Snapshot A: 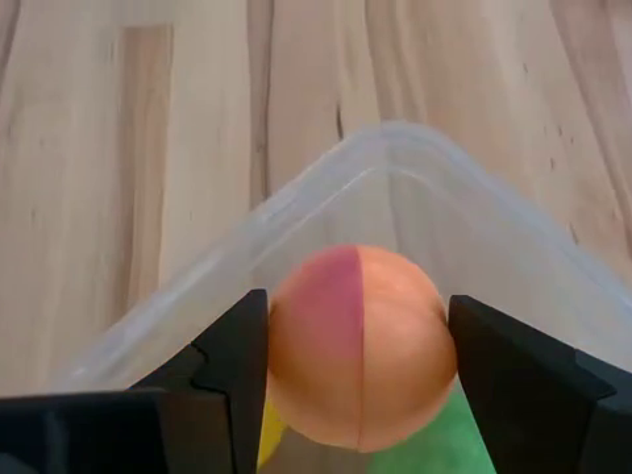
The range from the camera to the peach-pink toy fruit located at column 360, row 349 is 94 millimeters.
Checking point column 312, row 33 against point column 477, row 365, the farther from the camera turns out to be point column 312, row 33.
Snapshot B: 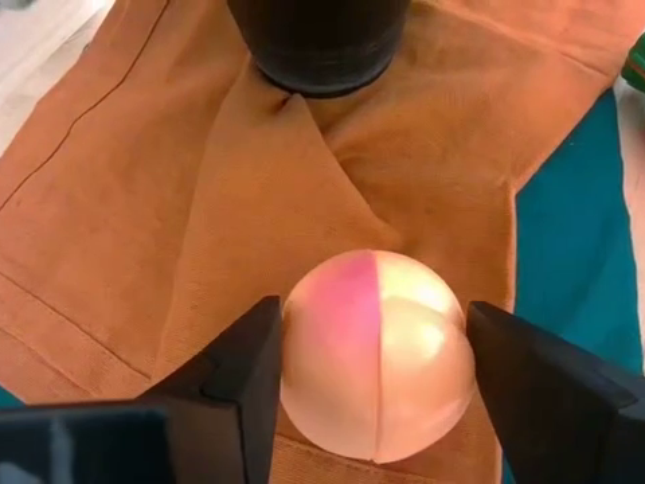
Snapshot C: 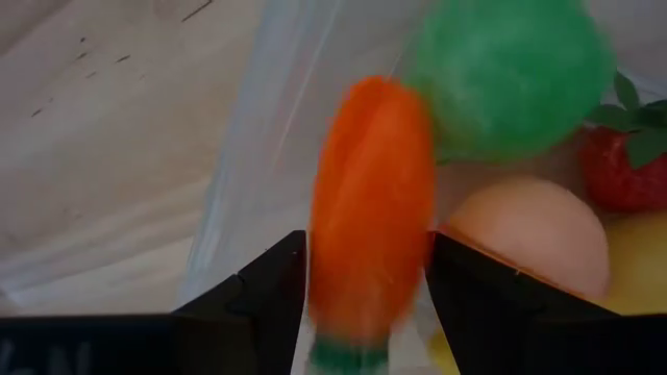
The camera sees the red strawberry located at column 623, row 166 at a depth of 104 millimeters.
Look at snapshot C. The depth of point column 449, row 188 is 132 millimeters.
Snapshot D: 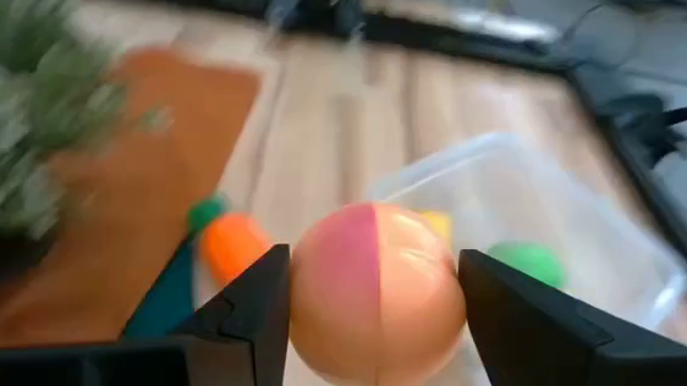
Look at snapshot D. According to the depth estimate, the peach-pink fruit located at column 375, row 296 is 95 millimeters from the camera.
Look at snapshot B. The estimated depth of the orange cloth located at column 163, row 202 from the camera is 161 millimeters.
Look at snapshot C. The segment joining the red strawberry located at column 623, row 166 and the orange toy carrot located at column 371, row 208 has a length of 85 millimeters.
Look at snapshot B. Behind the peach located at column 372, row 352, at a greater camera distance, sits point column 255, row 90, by 84 millimeters.
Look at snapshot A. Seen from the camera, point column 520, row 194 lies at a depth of 212 millimeters.
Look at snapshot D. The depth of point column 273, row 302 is 74 millimeters.
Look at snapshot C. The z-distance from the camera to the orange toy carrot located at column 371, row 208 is 81 millimeters.
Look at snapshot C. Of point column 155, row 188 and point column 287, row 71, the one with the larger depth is point column 155, row 188.
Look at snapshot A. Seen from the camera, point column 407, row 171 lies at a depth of 216 millimeters.
